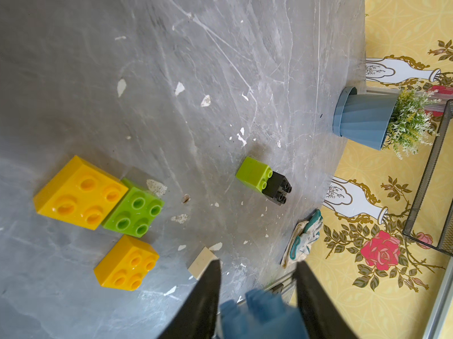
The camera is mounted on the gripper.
* **tool-frame up/down offset to the large yellow brick located at column 79, row 193:** 2.2cm up
* **the large yellow brick located at column 79, row 193 lateral offset from jaws:** 10.6cm to the left
* **axial distance tip to the large yellow brick located at column 79, row 193:** 3.2cm
